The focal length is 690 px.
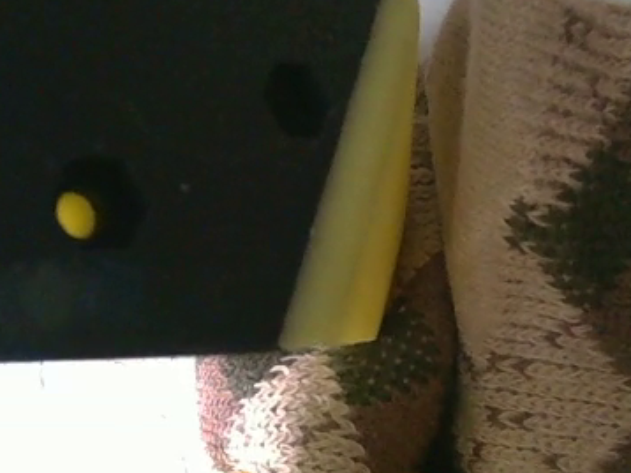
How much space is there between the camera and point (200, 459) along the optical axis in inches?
4.97

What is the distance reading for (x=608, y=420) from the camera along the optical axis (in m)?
0.077

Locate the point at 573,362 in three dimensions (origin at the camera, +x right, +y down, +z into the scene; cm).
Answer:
(3.0, 1.4, 7.8)

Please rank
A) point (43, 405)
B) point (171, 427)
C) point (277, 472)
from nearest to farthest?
1. point (277, 472)
2. point (171, 427)
3. point (43, 405)

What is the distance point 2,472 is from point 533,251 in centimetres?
13.8

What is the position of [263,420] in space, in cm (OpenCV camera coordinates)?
(-0.6, 2.1, 7.9)

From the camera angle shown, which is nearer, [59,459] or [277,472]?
[277,472]

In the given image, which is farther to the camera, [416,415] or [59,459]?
[59,459]

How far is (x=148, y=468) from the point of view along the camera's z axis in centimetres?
13.3

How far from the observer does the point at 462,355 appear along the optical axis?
84mm

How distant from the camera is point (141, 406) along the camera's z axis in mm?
136

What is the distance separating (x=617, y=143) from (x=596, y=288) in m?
0.016

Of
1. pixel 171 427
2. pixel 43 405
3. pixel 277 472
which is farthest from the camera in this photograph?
pixel 43 405

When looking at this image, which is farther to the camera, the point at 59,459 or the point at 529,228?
the point at 59,459

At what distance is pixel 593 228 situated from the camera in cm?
7.7

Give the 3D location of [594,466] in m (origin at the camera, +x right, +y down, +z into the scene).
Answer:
(0.032, 0.026, 0.077)

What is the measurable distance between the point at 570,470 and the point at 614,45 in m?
0.049

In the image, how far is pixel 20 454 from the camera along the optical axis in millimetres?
156

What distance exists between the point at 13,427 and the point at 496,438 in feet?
0.398

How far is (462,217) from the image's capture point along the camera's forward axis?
83mm

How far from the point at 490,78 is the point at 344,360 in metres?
0.037

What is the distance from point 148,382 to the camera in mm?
136
